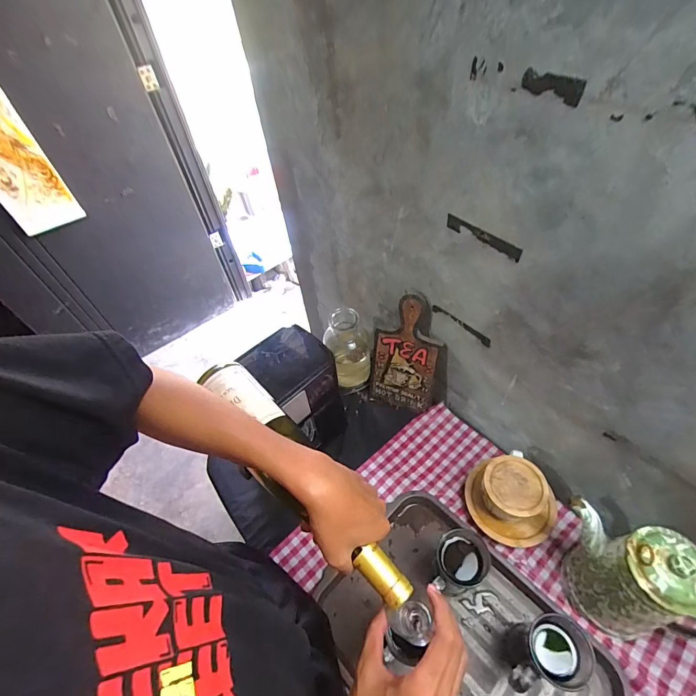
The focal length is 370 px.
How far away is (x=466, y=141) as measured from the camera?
468 mm

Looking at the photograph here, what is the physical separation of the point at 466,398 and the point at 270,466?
0.55 metres

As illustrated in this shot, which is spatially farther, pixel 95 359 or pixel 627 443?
pixel 627 443

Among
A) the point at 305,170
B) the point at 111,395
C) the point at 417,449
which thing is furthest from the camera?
the point at 417,449

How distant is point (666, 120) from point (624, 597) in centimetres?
56.7

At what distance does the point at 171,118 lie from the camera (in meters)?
1.29

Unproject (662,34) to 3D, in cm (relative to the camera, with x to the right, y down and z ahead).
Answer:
(24.5, -24.4, 29.0)

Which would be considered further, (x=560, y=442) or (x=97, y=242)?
(x=97, y=242)

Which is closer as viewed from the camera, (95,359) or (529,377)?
(95,359)

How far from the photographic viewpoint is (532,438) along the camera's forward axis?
697 mm

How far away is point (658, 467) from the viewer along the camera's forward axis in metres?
0.51

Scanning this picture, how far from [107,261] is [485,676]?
1.82 metres

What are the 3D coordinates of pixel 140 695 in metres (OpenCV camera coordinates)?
(-0.110, 0.183, 0.196)

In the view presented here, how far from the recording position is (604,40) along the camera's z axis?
31.9cm

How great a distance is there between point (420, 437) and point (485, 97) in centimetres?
62.1

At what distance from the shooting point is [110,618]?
0.672ft

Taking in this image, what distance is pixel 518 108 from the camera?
398 mm

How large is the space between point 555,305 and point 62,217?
156.5 cm

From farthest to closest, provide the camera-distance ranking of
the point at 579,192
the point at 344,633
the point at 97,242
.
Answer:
the point at 97,242
the point at 344,633
the point at 579,192

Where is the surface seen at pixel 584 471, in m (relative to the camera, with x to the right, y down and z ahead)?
(0.402, 0.211, 0.633)

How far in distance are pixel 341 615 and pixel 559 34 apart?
2.657 ft

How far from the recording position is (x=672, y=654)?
550 mm

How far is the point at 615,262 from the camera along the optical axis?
0.41m
